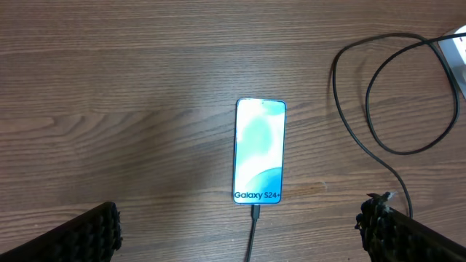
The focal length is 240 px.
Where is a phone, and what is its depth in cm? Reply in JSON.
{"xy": [261, 116], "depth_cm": 35.3}
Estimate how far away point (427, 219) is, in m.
0.415
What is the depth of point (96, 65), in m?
0.324
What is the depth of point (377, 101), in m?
0.392
